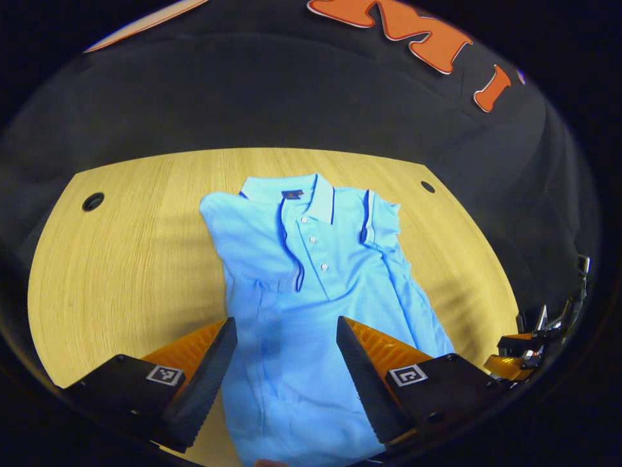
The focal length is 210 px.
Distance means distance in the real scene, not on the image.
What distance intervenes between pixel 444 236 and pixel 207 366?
482mm

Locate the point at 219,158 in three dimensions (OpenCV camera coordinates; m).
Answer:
(-0.178, -0.173, 0.362)

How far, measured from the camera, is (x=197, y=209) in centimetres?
27.6

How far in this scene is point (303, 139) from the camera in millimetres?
418

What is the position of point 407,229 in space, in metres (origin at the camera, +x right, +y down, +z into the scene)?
(0.185, -0.009, 0.368)

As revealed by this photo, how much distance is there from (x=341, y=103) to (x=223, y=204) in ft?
1.05

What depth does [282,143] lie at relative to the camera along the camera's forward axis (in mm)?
416

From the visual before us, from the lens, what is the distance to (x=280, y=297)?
0.22 m

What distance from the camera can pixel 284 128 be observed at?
0.38 metres

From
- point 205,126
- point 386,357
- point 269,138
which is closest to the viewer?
point 386,357

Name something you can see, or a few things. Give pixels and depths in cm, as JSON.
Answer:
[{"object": "wooden table", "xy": [133, 260], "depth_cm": 19.5}, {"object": "light blue polo shirt", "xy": [313, 285], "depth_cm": 24.6}]

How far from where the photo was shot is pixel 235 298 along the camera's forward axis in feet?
0.69

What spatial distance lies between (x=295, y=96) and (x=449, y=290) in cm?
48.5

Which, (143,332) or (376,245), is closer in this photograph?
(143,332)

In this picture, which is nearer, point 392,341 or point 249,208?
point 392,341

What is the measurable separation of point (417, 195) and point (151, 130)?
2.009 feet

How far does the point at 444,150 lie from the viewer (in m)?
0.54

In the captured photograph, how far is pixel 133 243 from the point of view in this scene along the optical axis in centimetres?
20.9
